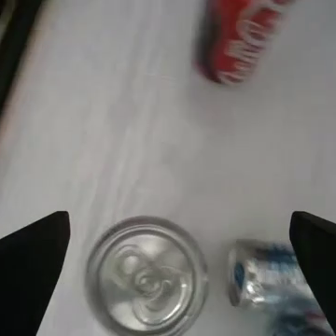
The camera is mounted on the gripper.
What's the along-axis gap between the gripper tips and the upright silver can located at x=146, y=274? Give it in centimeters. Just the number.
1.8
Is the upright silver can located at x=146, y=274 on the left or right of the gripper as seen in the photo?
left
